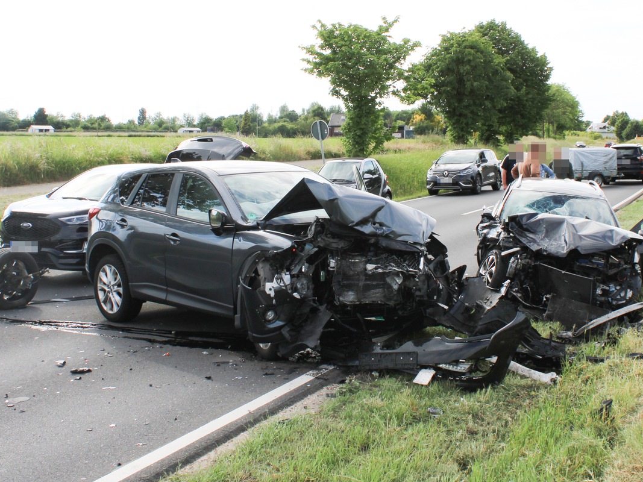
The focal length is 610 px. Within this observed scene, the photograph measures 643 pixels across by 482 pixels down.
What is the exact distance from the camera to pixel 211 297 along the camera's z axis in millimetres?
5768

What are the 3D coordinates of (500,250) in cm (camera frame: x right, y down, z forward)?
(200, 10, 683)

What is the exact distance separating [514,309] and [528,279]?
120cm

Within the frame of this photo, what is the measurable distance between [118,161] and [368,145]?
1150 centimetres

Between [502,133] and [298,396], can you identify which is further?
[502,133]

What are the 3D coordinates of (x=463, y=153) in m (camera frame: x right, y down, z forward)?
(6.26, -3.86, 26.91)

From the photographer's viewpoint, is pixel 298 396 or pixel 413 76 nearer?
pixel 298 396

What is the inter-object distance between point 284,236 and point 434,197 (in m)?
20.0

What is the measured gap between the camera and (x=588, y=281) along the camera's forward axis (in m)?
5.89

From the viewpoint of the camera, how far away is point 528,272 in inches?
251

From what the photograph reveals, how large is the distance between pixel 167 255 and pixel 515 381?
3.57 m

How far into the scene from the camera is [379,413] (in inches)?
161

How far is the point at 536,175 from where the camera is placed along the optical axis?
32.8 ft

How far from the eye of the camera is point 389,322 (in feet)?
18.4

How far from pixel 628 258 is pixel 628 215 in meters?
10.8

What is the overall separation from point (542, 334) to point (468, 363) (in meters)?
1.12

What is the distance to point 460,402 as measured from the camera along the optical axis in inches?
167

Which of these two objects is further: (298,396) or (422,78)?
(422,78)

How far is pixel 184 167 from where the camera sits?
6509mm

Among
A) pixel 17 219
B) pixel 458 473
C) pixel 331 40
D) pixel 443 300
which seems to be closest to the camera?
pixel 458 473

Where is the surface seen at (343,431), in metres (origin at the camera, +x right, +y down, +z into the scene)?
(0.14, 1.20, 3.84)

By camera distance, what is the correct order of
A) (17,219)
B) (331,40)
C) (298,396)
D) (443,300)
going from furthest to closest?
(331,40), (17,219), (443,300), (298,396)

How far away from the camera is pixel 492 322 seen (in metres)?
5.25
